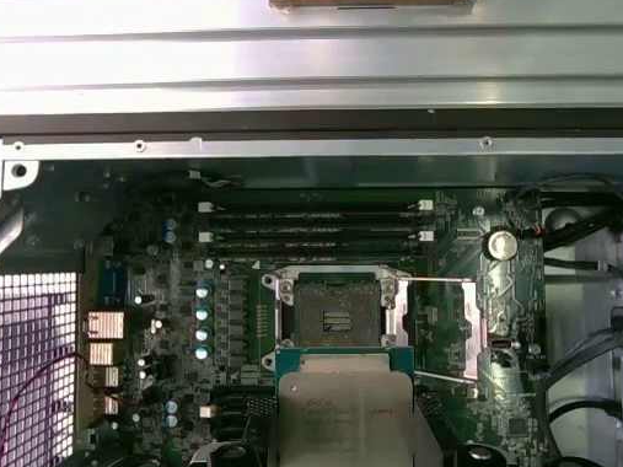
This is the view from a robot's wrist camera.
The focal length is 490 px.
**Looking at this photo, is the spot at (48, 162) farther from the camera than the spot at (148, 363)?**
no

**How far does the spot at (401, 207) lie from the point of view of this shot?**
13.2 in

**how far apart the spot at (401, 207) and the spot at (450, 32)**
5.7 in

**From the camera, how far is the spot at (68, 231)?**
10.3 in

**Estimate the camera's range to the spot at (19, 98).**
14.5 in

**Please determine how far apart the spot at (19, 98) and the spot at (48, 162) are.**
8.5 in

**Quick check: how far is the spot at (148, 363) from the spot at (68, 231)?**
4.5 in

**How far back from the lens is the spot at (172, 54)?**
14.6 in

